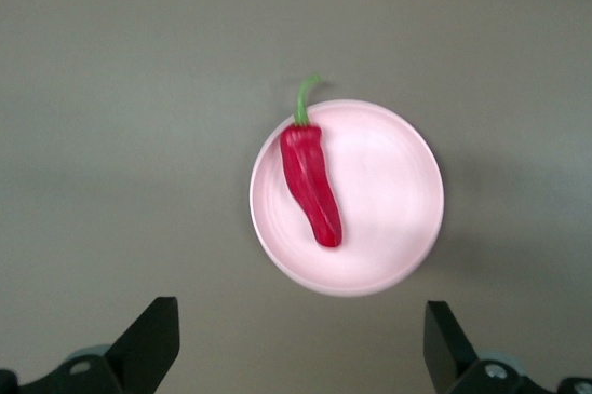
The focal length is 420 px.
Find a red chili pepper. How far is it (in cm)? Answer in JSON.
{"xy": [299, 140], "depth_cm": 41.1}
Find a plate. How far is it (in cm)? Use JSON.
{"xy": [384, 173], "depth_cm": 44.5}
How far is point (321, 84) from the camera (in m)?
0.452
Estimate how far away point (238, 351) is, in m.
0.469
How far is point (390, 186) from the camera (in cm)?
44.4
